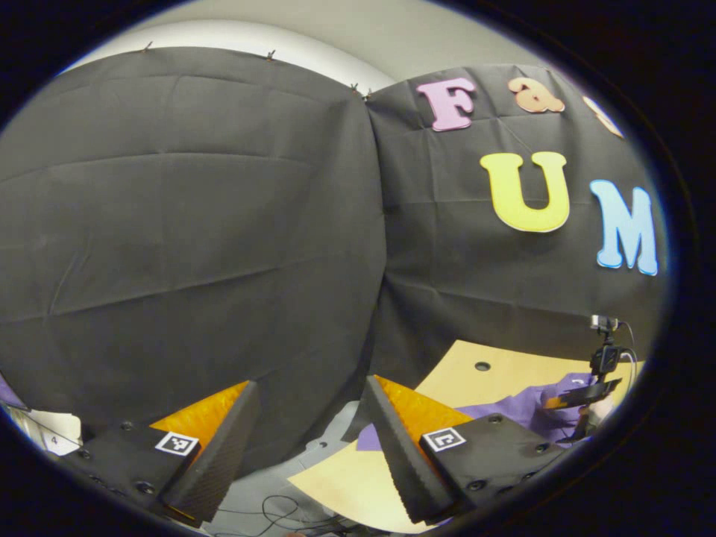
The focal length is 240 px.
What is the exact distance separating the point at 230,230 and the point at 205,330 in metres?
0.37

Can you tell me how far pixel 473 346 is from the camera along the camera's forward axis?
33.81 inches

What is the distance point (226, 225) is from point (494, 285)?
3.346ft

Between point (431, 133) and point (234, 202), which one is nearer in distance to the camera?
point (234, 202)

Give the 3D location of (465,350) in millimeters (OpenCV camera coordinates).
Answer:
(444, 358, 831)

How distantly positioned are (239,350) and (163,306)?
0.31 meters

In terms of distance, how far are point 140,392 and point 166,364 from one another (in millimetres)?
158

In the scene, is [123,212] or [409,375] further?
[409,375]

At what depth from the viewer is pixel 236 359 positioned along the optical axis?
2.200 feet

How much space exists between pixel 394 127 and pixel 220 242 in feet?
3.89

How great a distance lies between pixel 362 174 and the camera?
1.18 m

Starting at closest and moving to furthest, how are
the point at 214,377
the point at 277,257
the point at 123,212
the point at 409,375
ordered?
the point at 123,212
the point at 214,377
the point at 277,257
the point at 409,375

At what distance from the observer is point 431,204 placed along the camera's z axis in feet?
3.52

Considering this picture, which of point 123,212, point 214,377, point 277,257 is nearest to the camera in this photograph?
point 123,212

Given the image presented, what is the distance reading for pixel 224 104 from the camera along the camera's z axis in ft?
1.92

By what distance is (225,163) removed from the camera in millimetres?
634

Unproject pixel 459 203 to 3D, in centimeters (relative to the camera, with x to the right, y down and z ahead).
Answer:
(46.4, -31.9, 96.2)

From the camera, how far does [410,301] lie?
1.19m

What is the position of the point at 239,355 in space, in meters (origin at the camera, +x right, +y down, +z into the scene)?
(-0.387, 0.336, 0.678)

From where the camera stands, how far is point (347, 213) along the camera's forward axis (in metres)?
1.09

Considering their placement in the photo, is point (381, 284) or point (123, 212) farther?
point (381, 284)

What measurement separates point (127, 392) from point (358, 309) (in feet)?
3.51

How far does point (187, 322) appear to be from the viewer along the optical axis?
54.9cm
